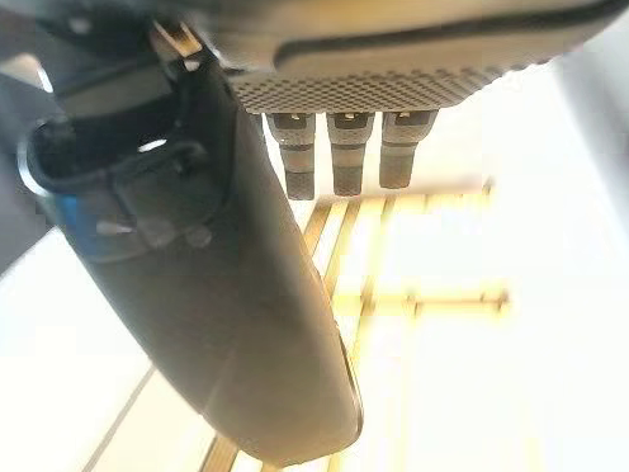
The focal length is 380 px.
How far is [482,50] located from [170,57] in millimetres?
49

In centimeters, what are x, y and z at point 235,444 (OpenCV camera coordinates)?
(-2.0, 5.3, 9.3)

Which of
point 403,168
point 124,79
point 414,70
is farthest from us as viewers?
point 403,168

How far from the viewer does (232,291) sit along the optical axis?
0.06 meters

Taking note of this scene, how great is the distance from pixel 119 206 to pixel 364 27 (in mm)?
45

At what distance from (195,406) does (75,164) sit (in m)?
0.06

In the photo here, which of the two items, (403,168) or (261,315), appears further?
(403,168)

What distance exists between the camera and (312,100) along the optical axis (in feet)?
0.30

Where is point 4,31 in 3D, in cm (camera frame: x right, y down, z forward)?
(-3.8, -2.5, 5.0)

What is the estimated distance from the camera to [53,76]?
0.05 metres

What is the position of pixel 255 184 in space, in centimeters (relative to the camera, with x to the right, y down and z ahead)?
(-1.0, -0.8, 6.5)

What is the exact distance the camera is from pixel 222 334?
0.07m

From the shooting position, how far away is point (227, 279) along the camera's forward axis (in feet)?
0.20

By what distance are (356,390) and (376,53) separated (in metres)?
0.08

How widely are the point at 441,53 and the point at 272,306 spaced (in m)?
0.05

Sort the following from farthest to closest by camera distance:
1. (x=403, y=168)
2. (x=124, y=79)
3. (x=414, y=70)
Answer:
(x=403, y=168) > (x=414, y=70) > (x=124, y=79)

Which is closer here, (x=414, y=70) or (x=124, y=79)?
(x=124, y=79)

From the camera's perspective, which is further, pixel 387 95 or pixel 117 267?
pixel 387 95

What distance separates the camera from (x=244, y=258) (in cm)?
6.3

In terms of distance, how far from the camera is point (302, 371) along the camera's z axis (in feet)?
0.26

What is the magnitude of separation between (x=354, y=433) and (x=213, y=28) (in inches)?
3.85

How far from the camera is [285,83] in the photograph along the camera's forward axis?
0.266 feet

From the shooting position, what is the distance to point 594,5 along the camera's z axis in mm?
55
